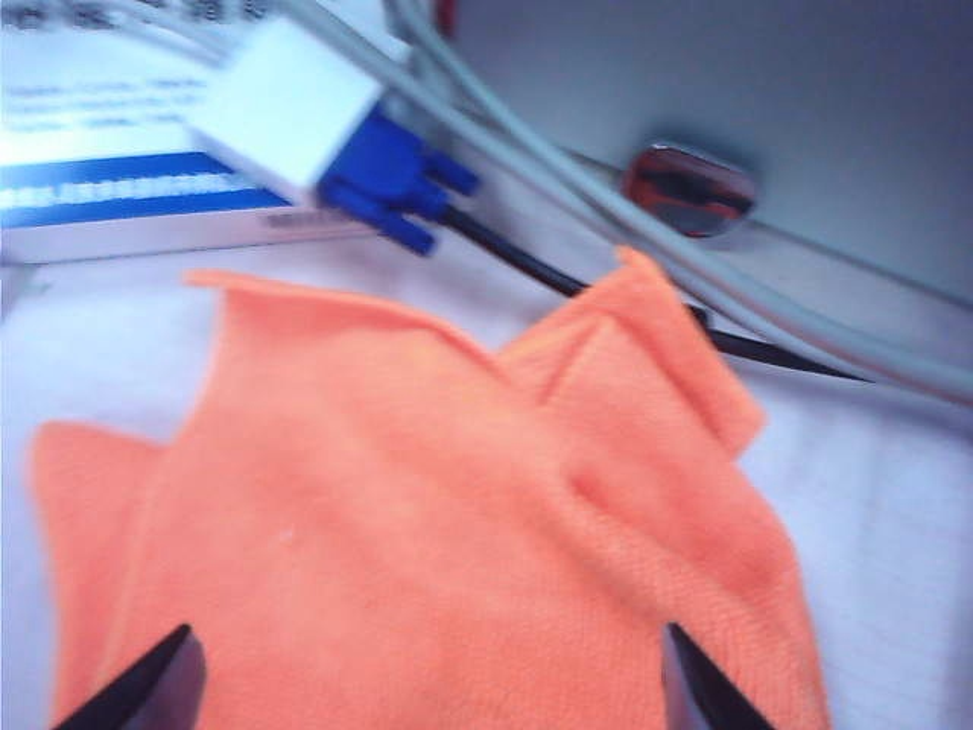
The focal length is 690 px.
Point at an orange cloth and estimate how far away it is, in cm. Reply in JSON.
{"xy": [443, 533], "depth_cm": 17.4}
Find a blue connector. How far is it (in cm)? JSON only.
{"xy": [386, 180], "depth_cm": 19.9}
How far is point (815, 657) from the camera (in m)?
0.176
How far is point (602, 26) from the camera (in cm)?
19.2
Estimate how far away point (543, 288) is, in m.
0.233
